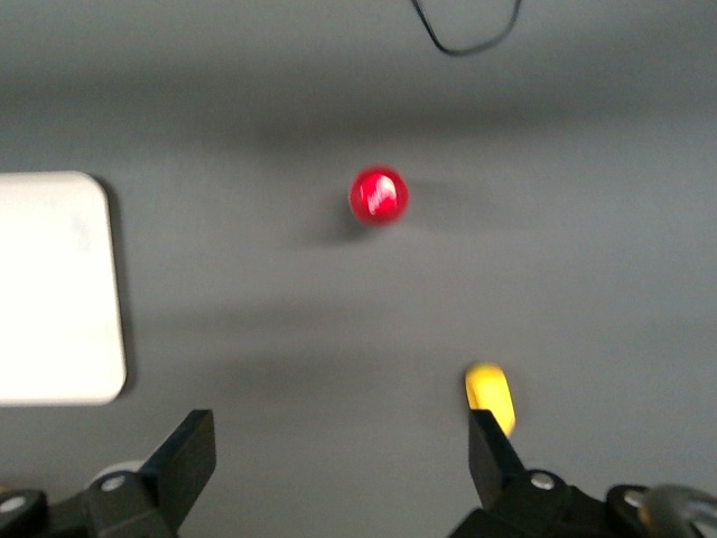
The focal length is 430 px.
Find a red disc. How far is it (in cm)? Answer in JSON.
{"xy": [379, 197], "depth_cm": 30.8}
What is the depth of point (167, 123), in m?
0.472
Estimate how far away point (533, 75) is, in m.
0.459
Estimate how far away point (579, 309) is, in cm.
49.2
